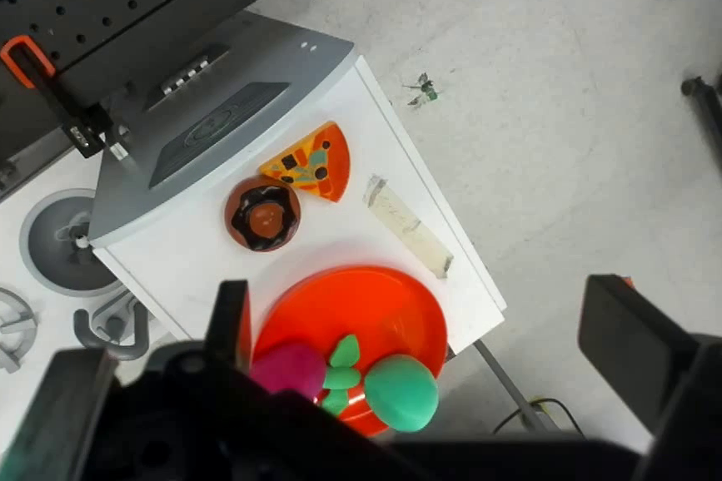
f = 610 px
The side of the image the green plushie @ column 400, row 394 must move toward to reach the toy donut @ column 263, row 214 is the left.
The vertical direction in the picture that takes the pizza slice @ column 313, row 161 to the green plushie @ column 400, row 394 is down.
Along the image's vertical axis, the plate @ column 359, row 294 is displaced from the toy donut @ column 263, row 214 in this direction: down.
